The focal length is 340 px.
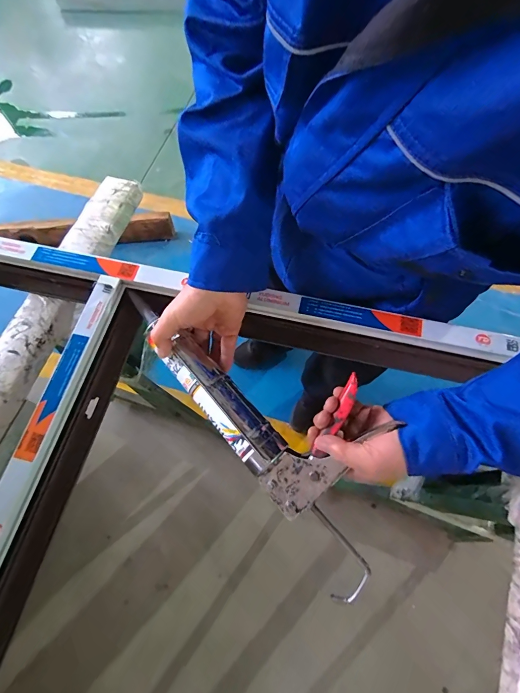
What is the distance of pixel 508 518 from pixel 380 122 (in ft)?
1.655

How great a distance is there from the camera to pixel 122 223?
2.012 feet

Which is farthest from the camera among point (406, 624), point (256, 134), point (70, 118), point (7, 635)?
point (70, 118)

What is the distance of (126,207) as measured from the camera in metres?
0.610

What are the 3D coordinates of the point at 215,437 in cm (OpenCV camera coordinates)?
(-15.5, 31.6, 118.9)

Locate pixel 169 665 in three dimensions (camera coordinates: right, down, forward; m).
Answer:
(-0.266, 0.933, 1.002)

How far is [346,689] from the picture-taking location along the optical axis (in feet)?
3.938

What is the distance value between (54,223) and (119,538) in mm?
1378

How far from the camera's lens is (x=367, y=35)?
0.473 feet

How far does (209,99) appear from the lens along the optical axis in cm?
32.2

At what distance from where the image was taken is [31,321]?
52.0cm

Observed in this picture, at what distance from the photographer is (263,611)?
41.75 inches

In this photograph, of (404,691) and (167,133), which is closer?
(404,691)

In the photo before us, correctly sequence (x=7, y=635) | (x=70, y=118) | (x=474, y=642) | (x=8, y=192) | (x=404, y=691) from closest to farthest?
(x=7, y=635) < (x=474, y=642) < (x=404, y=691) < (x=8, y=192) < (x=70, y=118)

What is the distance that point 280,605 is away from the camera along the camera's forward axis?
42.02 inches

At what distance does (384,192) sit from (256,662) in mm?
1284

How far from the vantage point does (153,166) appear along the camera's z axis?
175.3 centimetres

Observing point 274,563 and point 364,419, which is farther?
point 274,563

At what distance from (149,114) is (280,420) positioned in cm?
195.4

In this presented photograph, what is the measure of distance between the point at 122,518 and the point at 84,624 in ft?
0.930

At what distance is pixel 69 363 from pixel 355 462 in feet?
1.158

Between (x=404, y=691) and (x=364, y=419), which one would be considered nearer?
(x=364, y=419)

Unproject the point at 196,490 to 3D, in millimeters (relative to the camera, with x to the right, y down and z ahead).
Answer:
(-211, 481, 1141)
